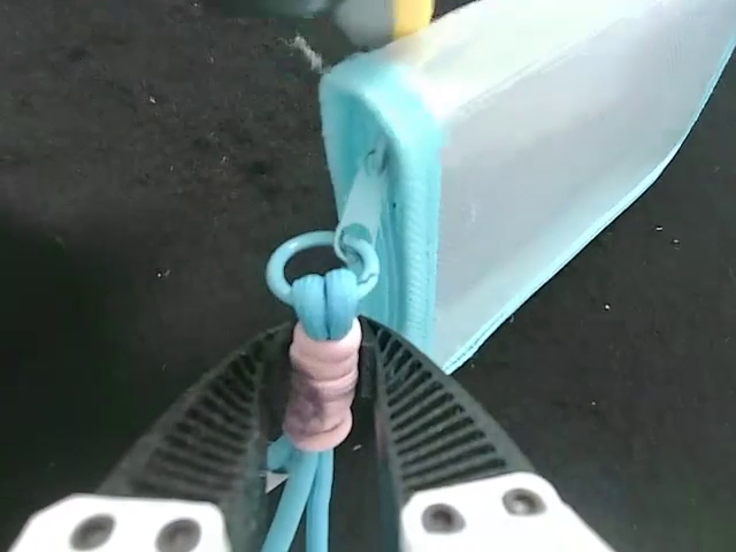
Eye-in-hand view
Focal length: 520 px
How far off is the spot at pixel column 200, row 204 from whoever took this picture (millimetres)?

200 mm.

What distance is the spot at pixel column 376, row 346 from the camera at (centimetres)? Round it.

12 cm.

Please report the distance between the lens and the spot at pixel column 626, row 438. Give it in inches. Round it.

9 in.

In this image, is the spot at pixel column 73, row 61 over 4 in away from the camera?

Yep.

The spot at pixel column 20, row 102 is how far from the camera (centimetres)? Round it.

19 cm.

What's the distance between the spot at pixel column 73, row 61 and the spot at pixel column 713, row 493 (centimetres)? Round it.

32 cm.

